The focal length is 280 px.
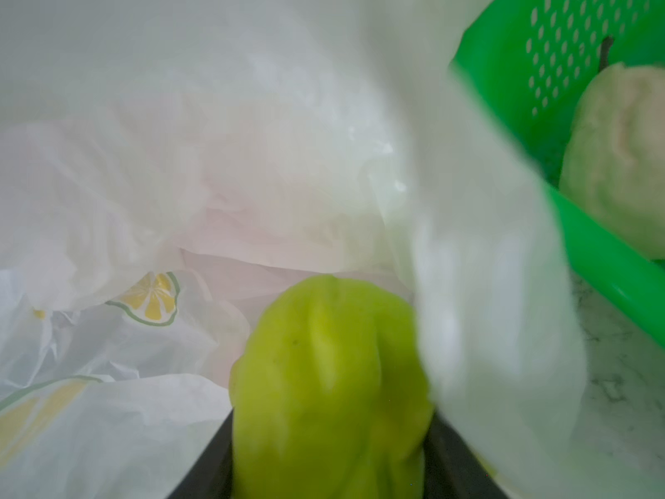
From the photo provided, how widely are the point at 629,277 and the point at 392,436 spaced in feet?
0.299

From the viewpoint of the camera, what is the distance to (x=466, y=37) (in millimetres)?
126

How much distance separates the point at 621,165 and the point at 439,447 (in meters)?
0.139

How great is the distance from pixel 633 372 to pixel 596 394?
20mm

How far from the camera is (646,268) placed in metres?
0.090

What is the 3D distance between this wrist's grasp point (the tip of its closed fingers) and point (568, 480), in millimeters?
160

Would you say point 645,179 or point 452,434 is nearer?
point 452,434

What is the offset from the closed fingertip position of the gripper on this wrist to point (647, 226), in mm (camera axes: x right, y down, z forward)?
(142, -58, 31)

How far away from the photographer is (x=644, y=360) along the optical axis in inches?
5.95

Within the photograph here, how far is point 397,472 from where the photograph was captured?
0.216 ft

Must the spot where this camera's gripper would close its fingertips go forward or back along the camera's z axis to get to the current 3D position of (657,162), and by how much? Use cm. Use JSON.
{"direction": "forward", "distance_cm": 1.9}

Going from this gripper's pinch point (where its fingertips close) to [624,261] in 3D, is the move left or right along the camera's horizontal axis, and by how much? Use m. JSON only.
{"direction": "right", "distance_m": 0.096}

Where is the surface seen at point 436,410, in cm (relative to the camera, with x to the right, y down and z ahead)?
(2.9, 4.2, 7.9)

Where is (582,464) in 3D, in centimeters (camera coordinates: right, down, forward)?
(13.6, 10.9, 15.6)

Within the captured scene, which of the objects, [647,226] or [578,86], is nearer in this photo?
[647,226]

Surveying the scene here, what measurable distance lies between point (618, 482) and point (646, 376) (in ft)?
0.172

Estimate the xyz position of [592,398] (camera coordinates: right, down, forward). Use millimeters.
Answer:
(145, 77, 158)

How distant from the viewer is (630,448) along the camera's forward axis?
14.9cm

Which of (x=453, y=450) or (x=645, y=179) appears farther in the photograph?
(x=645, y=179)

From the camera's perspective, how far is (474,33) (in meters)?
0.125

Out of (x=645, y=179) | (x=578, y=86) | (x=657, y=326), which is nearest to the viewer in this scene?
(x=657, y=326)

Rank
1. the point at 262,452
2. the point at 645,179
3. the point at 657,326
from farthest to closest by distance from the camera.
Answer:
the point at 645,179, the point at 657,326, the point at 262,452

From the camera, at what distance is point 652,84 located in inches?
4.50

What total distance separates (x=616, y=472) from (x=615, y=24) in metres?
0.228

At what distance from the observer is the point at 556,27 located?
0.464 ft

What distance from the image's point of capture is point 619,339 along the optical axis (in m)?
0.157

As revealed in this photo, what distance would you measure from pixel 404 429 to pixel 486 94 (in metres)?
0.150
